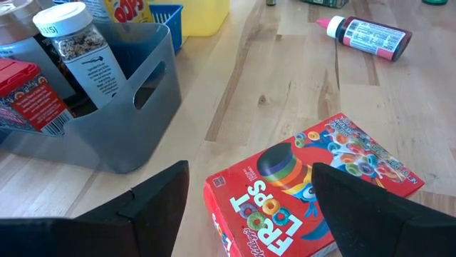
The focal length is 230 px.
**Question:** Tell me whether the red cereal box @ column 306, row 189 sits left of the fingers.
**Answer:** no

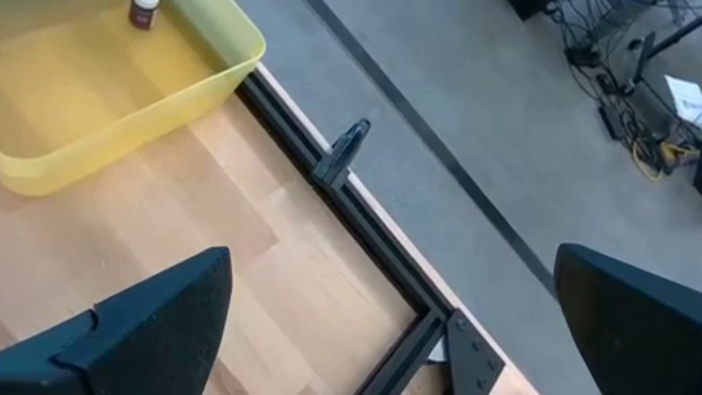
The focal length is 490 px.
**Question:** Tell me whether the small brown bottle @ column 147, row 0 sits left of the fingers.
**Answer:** yes

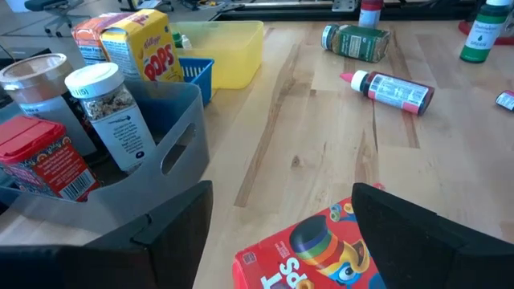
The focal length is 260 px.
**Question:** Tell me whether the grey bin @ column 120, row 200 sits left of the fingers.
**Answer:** yes

